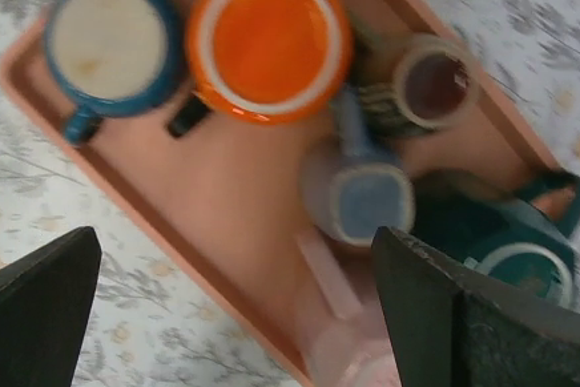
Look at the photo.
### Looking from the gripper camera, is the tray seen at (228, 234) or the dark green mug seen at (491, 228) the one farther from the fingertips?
The tray

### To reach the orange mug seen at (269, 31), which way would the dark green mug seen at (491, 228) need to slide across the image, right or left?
Left

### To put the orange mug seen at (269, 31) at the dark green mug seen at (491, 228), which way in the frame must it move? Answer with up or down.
Down

